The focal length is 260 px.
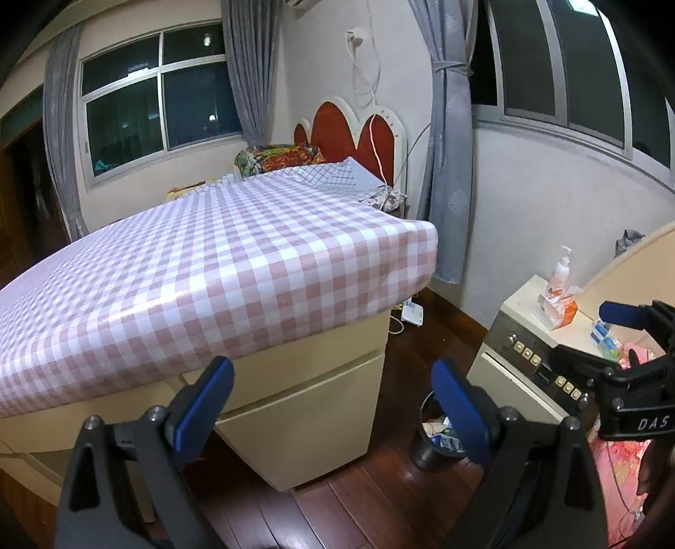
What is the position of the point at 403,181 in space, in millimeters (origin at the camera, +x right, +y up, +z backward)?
(383, 548, -1217)

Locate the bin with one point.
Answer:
(435, 431)

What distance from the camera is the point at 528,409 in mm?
526

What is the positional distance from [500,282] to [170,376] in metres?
1.141

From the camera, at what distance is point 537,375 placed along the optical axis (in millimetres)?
513

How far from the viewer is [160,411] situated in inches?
2.73

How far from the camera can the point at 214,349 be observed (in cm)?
22.3

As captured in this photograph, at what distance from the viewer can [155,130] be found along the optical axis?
1644mm

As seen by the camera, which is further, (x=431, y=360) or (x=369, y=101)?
(x=369, y=101)

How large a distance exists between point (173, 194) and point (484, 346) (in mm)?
1953

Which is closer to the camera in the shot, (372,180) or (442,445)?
(442,445)

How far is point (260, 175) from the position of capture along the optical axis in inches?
63.52

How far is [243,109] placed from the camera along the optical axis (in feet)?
6.103

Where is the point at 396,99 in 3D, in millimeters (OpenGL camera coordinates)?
(346, 971, -1034)

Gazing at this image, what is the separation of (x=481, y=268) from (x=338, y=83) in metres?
1.471

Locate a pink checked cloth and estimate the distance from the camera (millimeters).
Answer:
(220, 270), 216 millimeters

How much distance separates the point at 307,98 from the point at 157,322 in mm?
2233

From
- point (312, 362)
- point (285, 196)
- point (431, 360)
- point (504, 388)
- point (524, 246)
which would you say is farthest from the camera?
point (431, 360)

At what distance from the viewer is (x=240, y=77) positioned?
5.456ft
